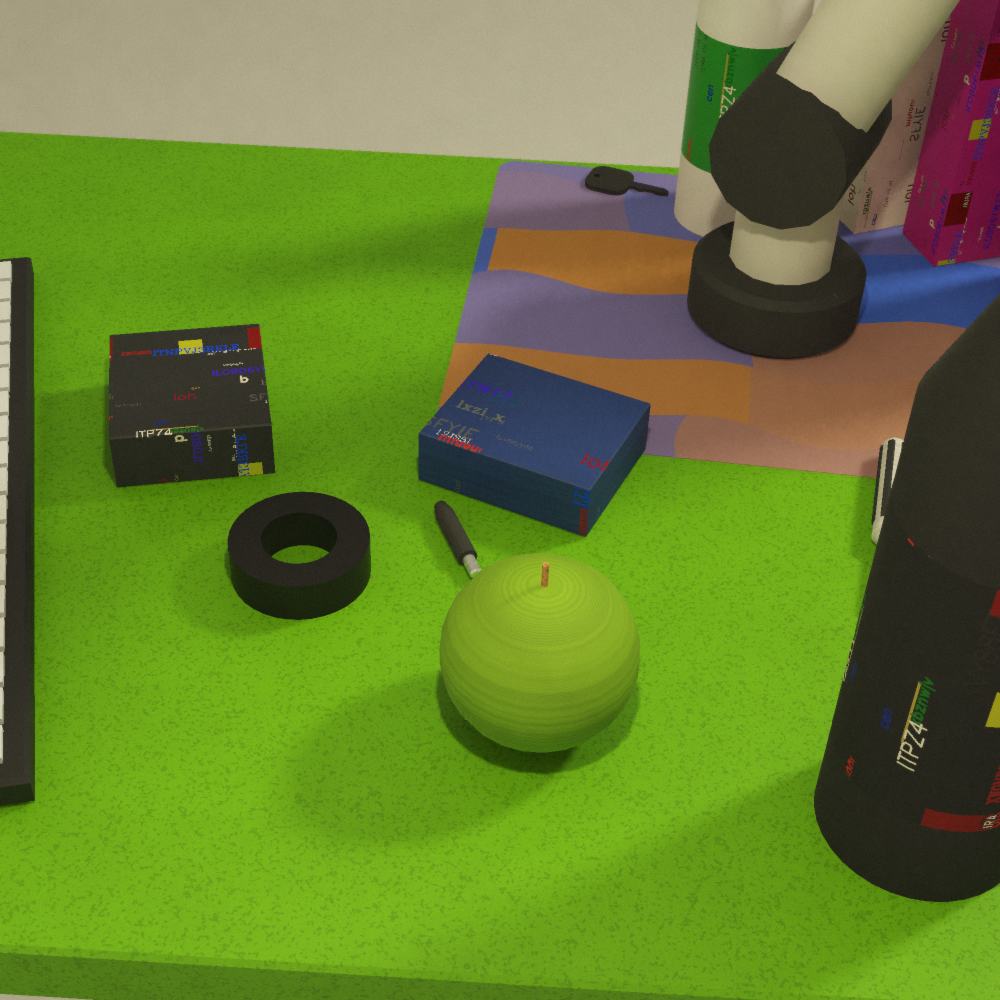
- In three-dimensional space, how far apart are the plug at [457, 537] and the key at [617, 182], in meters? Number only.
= 0.333
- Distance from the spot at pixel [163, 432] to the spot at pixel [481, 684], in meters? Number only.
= 0.216
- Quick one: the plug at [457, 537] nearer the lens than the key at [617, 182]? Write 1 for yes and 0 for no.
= 1
